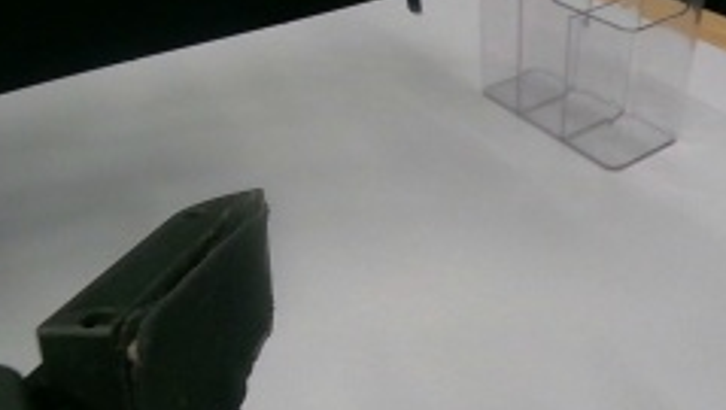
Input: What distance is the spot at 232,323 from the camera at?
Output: approximately 3.4 inches
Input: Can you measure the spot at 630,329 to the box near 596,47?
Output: approximately 5.9 inches
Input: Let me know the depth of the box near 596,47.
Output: approximately 13.0 inches
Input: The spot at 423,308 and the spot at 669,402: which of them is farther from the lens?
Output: the spot at 423,308
